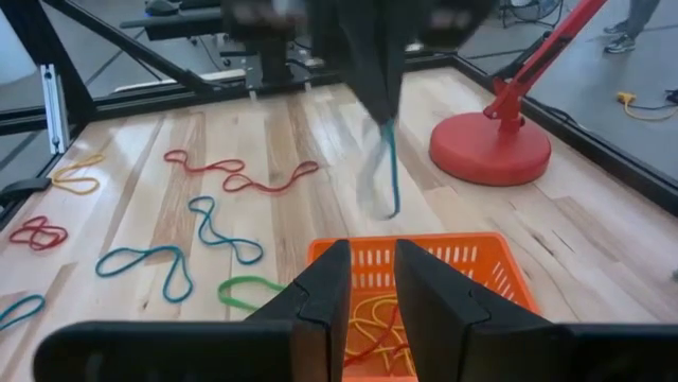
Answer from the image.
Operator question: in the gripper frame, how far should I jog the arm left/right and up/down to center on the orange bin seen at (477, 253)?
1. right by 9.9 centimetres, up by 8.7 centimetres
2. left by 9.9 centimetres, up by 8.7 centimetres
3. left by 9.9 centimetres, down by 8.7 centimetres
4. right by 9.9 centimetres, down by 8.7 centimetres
4. right by 9.9 centimetres, down by 8.7 centimetres
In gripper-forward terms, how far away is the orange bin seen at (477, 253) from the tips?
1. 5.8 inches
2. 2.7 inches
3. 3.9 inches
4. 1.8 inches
1. 5.8 inches
